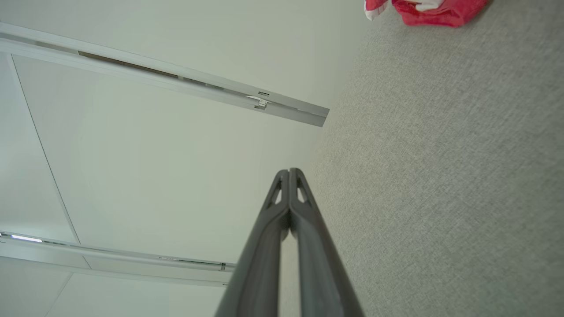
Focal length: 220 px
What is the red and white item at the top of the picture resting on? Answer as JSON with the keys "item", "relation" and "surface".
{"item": "red and white item", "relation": "on", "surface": "grey speckled surface"}
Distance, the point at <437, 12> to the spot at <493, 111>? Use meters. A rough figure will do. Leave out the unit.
0.11
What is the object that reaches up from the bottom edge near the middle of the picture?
It is a grey two-fingered gripper.
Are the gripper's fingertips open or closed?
Closed, or very nearly so
